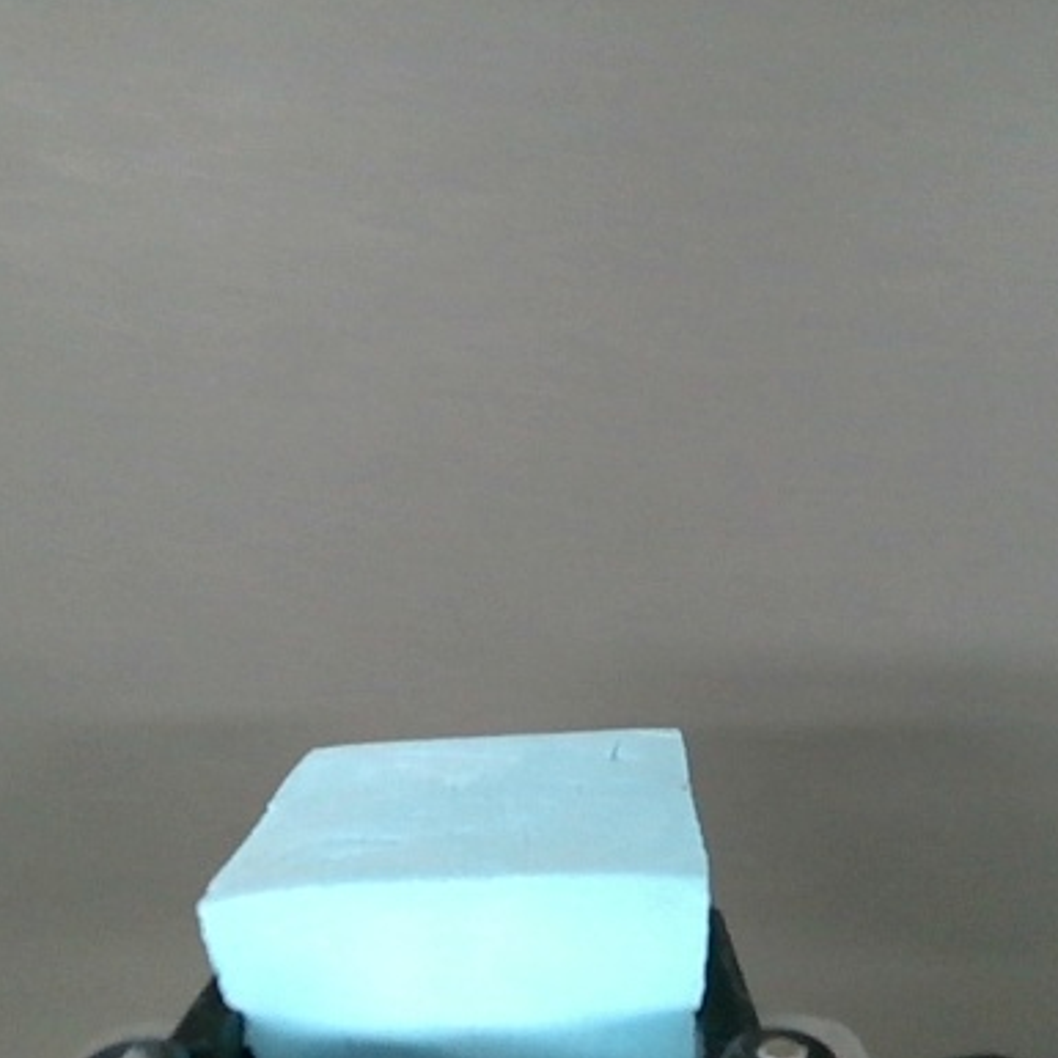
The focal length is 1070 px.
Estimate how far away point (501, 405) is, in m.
0.339
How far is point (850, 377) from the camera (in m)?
0.335
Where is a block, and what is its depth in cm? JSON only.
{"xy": [454, 930], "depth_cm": 12.4}
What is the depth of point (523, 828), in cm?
14.1
